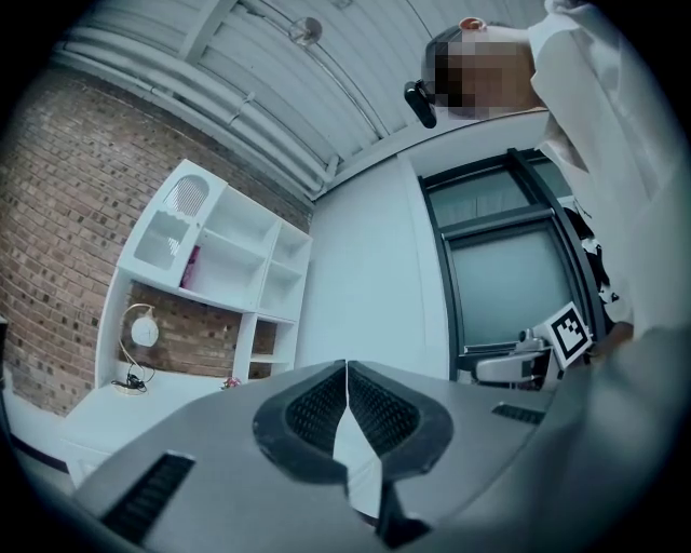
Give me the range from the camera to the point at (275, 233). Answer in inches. 40.3 in.
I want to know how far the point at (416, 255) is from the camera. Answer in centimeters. 87.8 cm.
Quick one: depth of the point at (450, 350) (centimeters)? 80.0 cm.
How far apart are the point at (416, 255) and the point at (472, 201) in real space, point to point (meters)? 0.904 m.
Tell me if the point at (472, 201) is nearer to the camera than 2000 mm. Yes.
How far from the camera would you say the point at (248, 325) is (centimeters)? 85.1 cm.
